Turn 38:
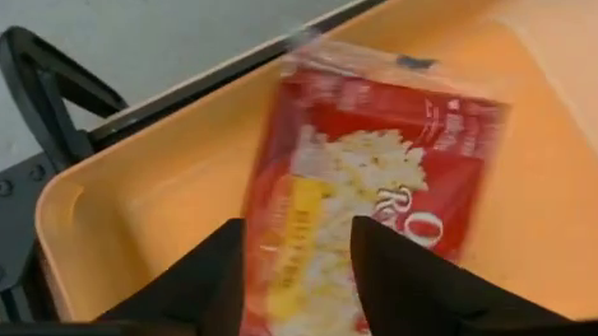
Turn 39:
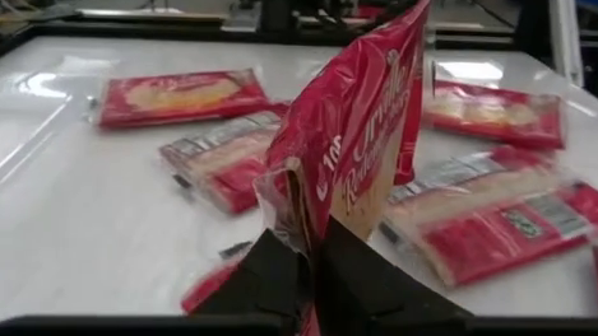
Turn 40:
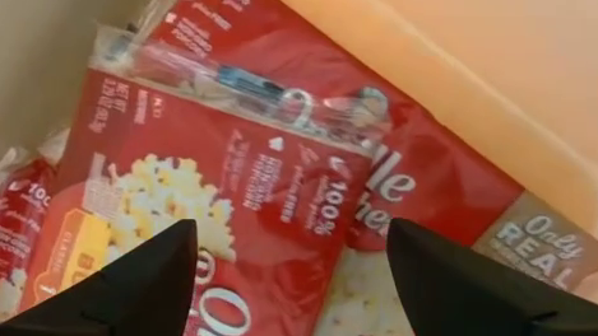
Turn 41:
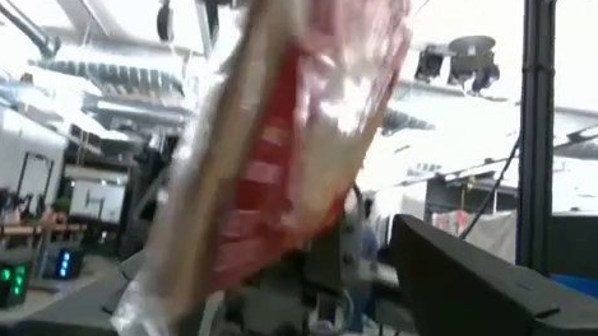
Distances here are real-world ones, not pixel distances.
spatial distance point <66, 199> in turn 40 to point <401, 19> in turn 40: 13 centimetres
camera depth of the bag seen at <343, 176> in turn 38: 17 centimetres
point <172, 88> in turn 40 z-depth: 13 centimetres
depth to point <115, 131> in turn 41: 531 centimetres
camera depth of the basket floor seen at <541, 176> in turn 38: 22 centimetres
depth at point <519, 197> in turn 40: 12 centimetres
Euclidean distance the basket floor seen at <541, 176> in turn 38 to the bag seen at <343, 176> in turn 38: 12 centimetres
